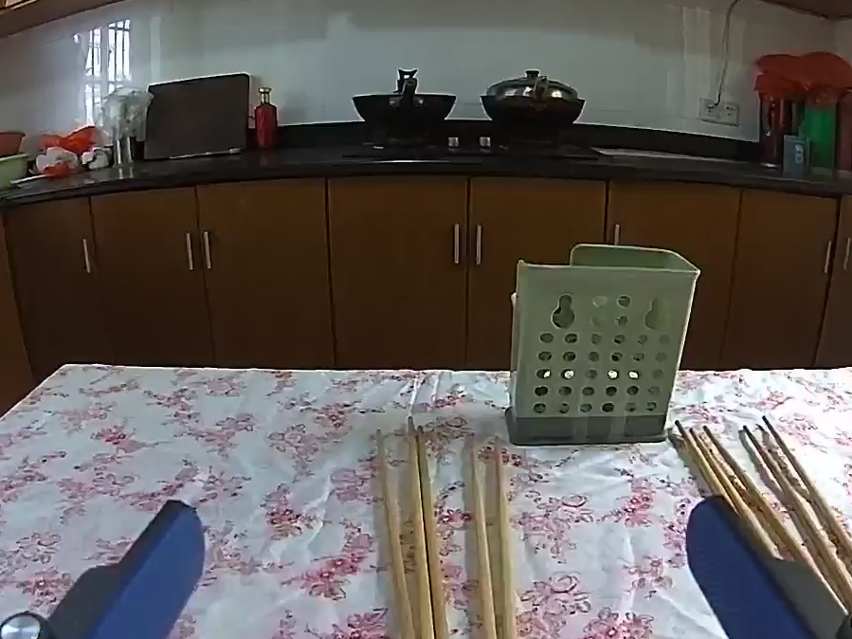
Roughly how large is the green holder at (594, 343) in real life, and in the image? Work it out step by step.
Real size ≈ 15.5 cm
Edge pixels: (595, 444), (609, 245)
Apparent size = sqrt((609 - 595)^2 + (444 - 245)^2) = 199 px
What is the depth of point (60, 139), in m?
1.82
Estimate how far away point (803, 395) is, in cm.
51.5
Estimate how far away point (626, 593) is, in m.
0.29
